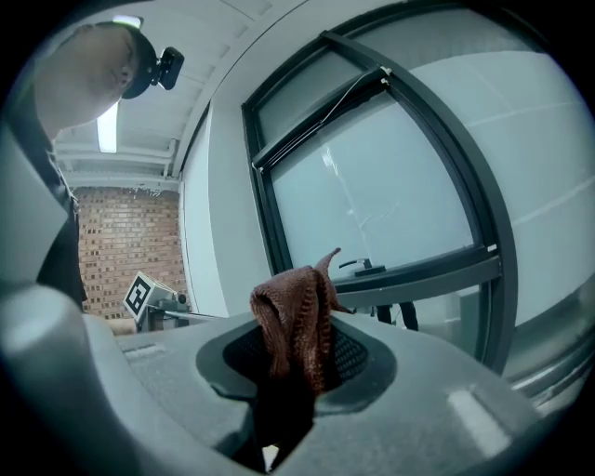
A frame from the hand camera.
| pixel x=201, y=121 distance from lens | 42.4 inches. |
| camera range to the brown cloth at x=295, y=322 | 3.1 inches. |
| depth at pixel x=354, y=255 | 22.3 inches. |
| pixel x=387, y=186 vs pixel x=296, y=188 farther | Pixel x=296, y=188. |
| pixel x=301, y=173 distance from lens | 28.5 inches. |
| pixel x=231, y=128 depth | 33.0 inches. |
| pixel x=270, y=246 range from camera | 30.3 inches. |
